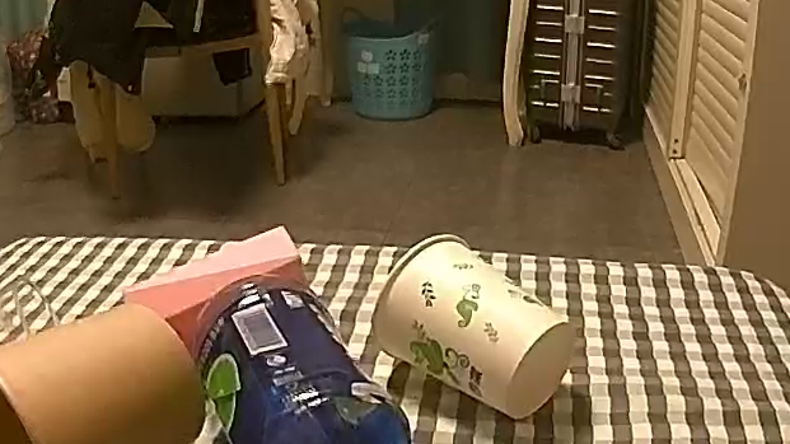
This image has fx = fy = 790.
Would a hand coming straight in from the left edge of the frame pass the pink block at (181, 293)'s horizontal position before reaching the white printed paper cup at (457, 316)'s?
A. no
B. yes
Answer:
B. yes
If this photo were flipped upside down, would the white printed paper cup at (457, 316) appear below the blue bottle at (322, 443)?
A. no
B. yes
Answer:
B. yes
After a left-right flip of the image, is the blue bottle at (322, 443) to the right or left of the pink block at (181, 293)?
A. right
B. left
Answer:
B. left
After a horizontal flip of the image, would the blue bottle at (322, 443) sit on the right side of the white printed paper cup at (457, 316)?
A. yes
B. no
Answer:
A. yes
